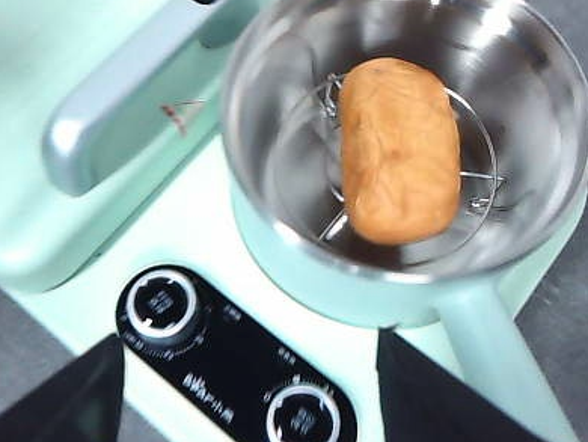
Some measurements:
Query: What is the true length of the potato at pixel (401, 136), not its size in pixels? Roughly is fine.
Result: 8 cm.
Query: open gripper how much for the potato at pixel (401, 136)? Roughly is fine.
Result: 5 cm.
